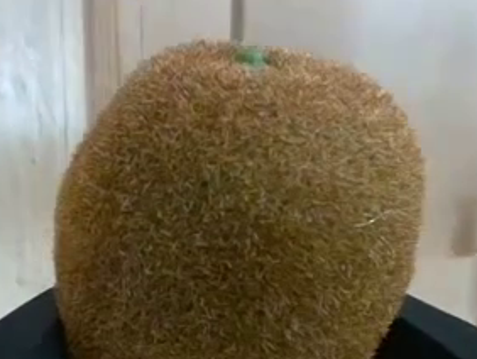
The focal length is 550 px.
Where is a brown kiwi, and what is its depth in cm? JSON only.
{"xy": [237, 251], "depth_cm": 7.7}
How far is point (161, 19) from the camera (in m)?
0.158
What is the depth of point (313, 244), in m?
0.076
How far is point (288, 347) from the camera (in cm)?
8.1
